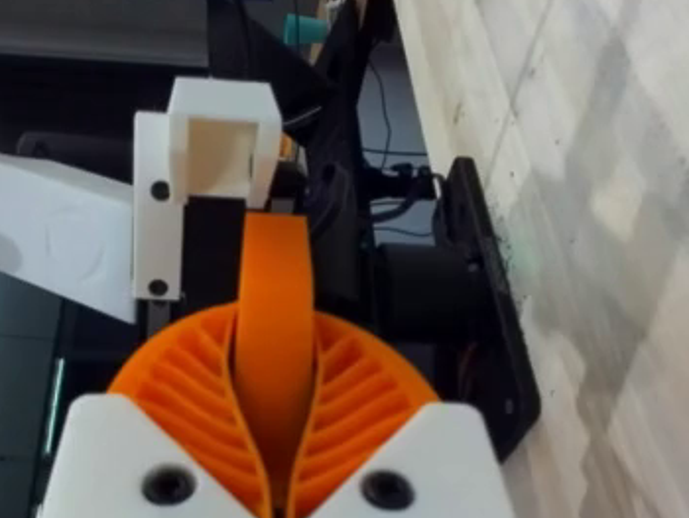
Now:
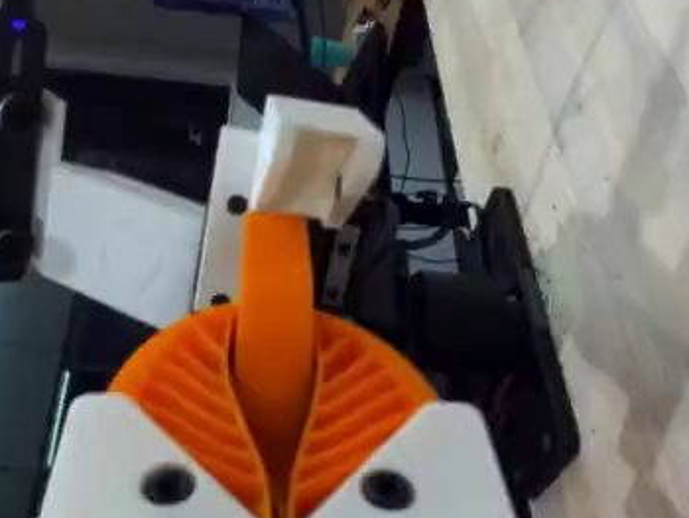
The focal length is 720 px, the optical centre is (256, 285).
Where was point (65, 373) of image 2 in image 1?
[59, 361]
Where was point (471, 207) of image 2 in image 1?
[435, 178]
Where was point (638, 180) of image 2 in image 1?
[588, 144]
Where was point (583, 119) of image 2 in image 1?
[536, 85]
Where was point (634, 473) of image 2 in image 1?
[590, 432]
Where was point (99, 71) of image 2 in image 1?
[76, 55]
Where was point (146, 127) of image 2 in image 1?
[126, 110]
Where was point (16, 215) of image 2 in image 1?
out of view
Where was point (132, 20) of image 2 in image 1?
[107, 2]
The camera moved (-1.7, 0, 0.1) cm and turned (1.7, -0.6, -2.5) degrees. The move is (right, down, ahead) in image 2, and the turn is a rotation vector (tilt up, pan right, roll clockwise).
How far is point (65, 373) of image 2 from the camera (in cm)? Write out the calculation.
Same point in image 1: (59, 361)
Lens distortion: small
With the camera's turn undone = (59, 361) rotated by (-1.7, 0.6, 2.5) degrees = (63, 374)
Disparity in x = 63 - 65 = -2 px, too small to triangulate
Depth ≈ 334.7 cm
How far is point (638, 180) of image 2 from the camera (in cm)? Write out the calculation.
Same point in image 1: (588, 144)
Lens distortion: small
With the camera's turn undone = (588, 144) rotated by (-1.7, 0.6, 2.5) degrees = (601, 180)
Disparity in x = 601 - 638 = -37 px
Pixels from centre = 601 - 256 = 345 px
Depth = (focal length × move right - pixels from centre × move ahead) / disparity = (720 × (-1.7) - 345 × 0.1) / (-37) = (-1224 - 34.5) / (-37) = -1258.5 / (-37) = 34.0 cm
